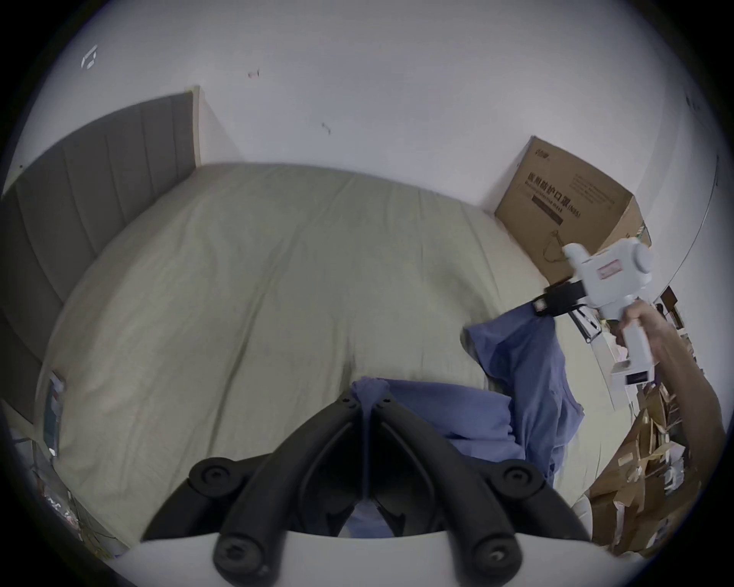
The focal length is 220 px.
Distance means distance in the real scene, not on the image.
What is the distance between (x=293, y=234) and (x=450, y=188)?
0.818 m

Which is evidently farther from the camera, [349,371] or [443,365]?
[443,365]

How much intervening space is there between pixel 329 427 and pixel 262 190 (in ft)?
2.213

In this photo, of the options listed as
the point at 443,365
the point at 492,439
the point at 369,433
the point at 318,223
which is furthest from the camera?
the point at 318,223

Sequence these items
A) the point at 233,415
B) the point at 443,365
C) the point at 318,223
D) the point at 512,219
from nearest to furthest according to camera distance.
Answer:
the point at 233,415
the point at 443,365
the point at 318,223
the point at 512,219

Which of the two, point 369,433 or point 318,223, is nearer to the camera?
point 369,433

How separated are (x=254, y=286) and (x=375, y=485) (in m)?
0.332

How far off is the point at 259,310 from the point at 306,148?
0.767 metres

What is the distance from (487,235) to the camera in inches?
28.33

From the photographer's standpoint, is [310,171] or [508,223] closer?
[310,171]

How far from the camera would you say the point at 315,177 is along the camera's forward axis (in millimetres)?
695

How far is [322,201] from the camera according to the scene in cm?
57.2

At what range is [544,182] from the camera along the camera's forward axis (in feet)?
2.154

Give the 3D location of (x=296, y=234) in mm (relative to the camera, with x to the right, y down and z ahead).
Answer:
(-155, -131, 444)

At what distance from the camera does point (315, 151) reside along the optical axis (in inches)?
29.78

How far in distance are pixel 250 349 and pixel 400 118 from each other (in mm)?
918

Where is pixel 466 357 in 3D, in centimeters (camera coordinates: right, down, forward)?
(16.9, 10.6, 33.4)

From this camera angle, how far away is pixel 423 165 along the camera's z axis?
32.52 inches

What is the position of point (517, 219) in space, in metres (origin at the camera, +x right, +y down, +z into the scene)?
(0.718, -0.358, 0.838)

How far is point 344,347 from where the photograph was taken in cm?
29.8

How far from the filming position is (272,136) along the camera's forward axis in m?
0.675

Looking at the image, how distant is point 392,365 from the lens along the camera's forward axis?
296 mm

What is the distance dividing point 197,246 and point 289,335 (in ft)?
0.972
